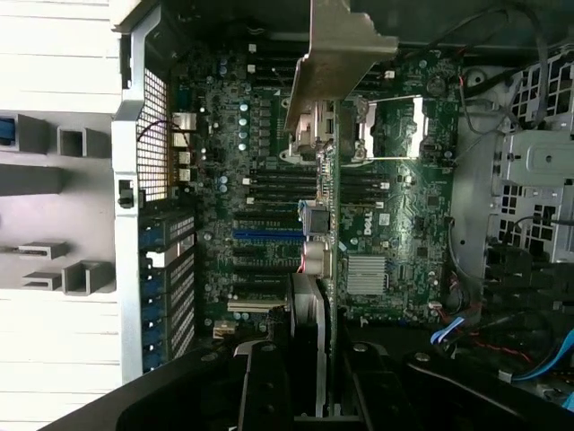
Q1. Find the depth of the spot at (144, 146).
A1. 0.294 m.

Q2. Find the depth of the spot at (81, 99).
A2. 0.397 m.

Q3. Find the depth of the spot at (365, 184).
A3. 0.389 m.

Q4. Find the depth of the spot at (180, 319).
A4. 0.342 m.

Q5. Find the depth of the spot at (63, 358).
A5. 0.432 m.

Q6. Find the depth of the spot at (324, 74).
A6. 0.101 m.

